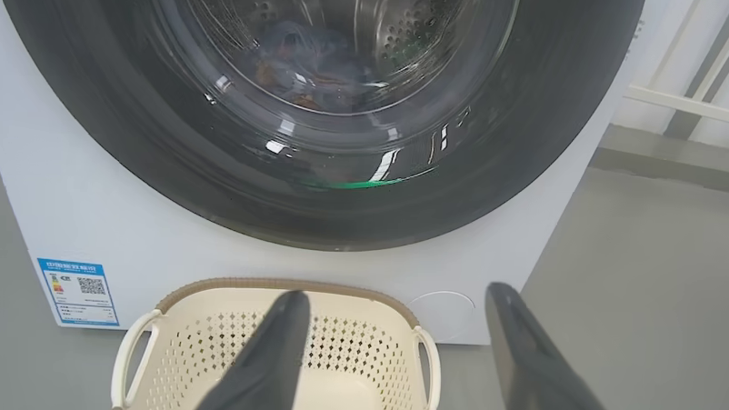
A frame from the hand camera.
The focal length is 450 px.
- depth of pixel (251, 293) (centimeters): 52.7
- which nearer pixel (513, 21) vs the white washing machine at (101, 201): pixel (513, 21)
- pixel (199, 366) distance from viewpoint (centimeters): 54.0
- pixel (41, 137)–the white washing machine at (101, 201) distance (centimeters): 7.7
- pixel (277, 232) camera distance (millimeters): 440
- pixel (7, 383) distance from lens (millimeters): 515
